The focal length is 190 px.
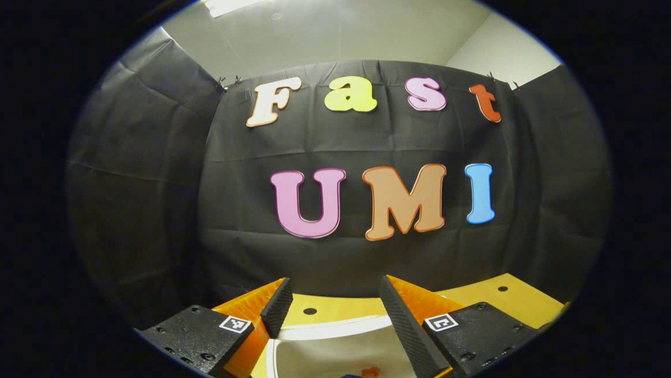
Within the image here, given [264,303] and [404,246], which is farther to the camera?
[404,246]

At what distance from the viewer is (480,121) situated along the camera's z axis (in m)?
0.586

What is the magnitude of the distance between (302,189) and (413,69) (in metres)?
0.861

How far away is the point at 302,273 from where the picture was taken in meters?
0.672

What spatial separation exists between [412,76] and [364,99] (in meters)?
0.308

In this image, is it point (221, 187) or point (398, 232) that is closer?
point (398, 232)

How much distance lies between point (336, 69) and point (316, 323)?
1252mm

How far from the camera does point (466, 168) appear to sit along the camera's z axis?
60.5cm

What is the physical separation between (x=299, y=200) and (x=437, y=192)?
524 millimetres

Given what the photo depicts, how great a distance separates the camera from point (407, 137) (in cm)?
65.0

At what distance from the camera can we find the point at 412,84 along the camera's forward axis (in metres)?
0.670

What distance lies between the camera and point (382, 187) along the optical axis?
63.2 cm

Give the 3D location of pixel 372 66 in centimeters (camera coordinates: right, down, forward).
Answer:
(18.3, -70.0, 71.7)

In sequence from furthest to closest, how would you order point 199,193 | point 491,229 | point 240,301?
point 199,193 → point 491,229 → point 240,301

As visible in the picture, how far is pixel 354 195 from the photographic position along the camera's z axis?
646mm

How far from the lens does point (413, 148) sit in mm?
639

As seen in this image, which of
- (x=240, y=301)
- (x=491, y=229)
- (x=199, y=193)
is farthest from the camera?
(x=199, y=193)

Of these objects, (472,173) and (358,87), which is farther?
(358,87)

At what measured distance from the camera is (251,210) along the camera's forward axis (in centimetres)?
71.5

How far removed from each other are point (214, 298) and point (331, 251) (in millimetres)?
742

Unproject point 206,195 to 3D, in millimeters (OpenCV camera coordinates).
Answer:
(-607, 31, 706)

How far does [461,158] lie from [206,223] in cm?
116.6

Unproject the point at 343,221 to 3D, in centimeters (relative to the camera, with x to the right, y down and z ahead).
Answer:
(3.0, 13.5, 65.0)
